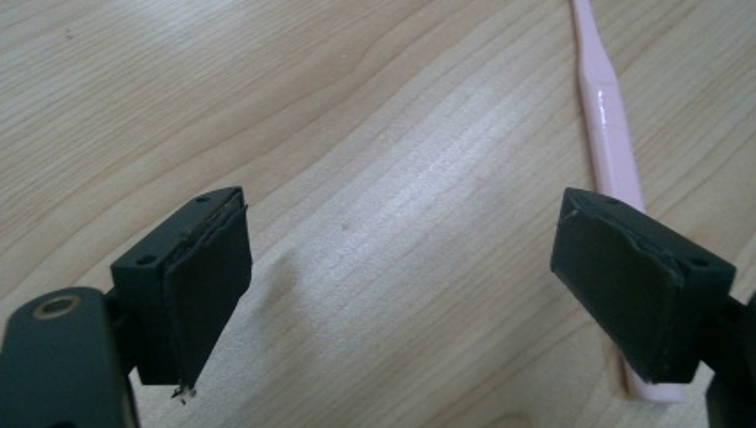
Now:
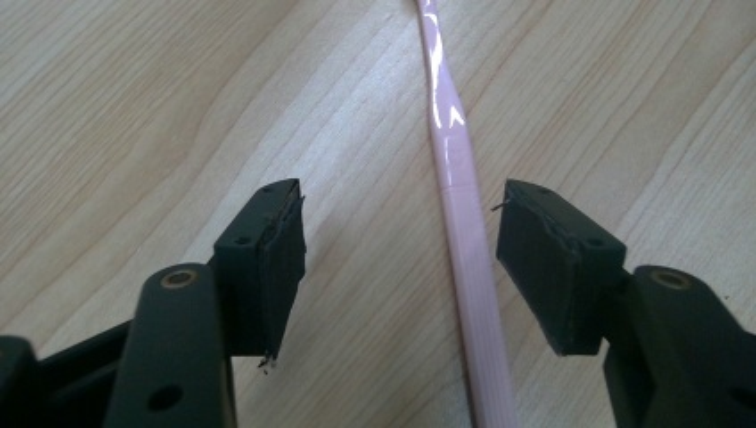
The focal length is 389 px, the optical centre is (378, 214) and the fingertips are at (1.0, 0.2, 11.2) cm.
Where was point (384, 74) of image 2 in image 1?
[536, 39]
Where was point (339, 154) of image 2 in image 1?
[489, 93]
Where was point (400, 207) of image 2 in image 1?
[545, 145]
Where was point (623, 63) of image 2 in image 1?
out of view
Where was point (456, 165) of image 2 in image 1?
[608, 109]
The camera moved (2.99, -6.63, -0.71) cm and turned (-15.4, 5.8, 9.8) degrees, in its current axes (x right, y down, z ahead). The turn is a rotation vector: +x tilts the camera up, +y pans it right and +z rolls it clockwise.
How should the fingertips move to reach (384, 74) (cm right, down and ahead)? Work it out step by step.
In image 1: (536, 39)
Lens distortion: small
Corrected for the turn = (536, 39) rotated by (15.4, -5.8, -9.8) degrees = (471, -125)
Shift in y = -125 − 74 = -199 px
Pixels from centre = -125 − 214 = -339 px
Depth = (focal length × move down − pixels from centre × move ahead) ÷ shift = (389 × (-6.63) − (-339) × (-0.71)) ÷ (-199) = (-2579.07 − 240.69) ÷ (-199) = -2819.76 ÷ (-199) = 14.2 cm
Right of the camera = (x − centre x) × depth ÷ focal length = (384 − 378) × 14.2 ÷ 389 = 0.2 cm
Down from the camera = (y − centre y) × depth ÷ focal length = (74 − 214) × 14.2 ÷ 389 = -5.1 cm
Offset = (right, down, depth) − fingertips = (0.2, -5.1, 14.2) − (1.0, 0.2, 11.2) = (-0.8, -5.3, 3.0) cm
Would the fingertips close on that exact spot? no
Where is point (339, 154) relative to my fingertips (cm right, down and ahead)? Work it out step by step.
In image 1: (489, 93)
Lens distortion: small
Corrected for the turn = (489, 93) rotated by (15.4, -5.8, -9.8) degrees = (426, -47)
Shift in y = -47 − 154 = -201 px
Pixels from centre = -47 − 214 = -261 px
Depth = (focal length × move down − pixels from centre × move ahead) ÷ shift = (389 × (-6.63) − (-261) × (-0.71)) ÷ (-201) = (-2579.07 − 185.31) ÷ (-201) = -2764.38 ÷ (-201) = 13.8 cm
Right of the camera = (x − centre x) × depth ÷ focal length = (339 − 378) × 13.8 ÷ 389 = -1.4 cm
Down from the camera = (y − centre y) × depth ÷ focal length = (154 − 214) × 13.8 ÷ 389 = -2.1 cm
Offset = (right, down, depth) − fingertips = (-1.4, -2.1, 13.8) − (1.0, 0.2, 11.2) = (-2.4, -2.3, 2.6) cm
Would the fingertips close on that exact spot? no
